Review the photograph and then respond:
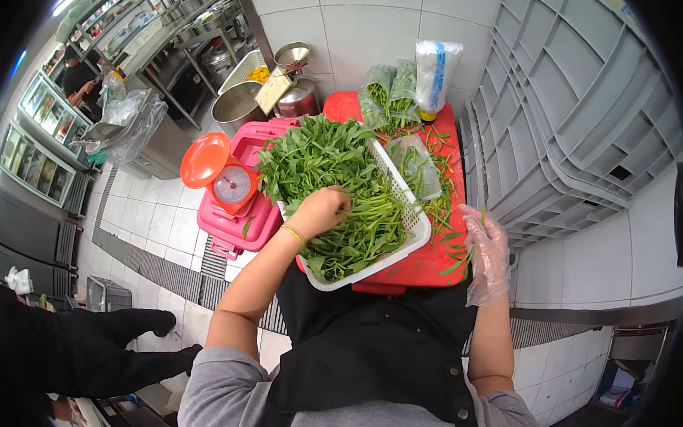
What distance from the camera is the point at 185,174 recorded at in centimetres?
50.1

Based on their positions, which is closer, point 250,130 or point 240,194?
point 240,194

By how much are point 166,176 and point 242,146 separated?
1.33 meters

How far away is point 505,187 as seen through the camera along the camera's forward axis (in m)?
0.44

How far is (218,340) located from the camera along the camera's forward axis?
288 mm

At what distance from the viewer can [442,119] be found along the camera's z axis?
719 mm

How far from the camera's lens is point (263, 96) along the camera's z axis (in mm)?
766

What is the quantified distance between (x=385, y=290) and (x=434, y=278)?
0.15 m

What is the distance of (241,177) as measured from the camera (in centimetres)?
60.2

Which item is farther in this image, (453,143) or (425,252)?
(453,143)

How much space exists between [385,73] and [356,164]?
331mm

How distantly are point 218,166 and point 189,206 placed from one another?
3.784ft

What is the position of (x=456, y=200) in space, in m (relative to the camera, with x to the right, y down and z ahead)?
(0.337, -0.038, 0.619)

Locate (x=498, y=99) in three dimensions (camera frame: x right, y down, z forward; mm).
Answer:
(421, -307, 456)

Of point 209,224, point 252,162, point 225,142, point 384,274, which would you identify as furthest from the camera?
point 252,162

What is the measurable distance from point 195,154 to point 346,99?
569 millimetres

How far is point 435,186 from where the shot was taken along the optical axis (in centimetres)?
60.8

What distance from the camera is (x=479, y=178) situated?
0.59 m

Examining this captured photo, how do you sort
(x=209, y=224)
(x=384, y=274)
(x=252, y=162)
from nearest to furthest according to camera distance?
(x=384, y=274), (x=209, y=224), (x=252, y=162)

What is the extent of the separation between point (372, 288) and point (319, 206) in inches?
13.62

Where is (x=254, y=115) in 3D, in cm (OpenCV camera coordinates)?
(-36.4, -40.9, 85.6)

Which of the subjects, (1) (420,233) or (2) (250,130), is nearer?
(1) (420,233)

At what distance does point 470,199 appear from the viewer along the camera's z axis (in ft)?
2.17
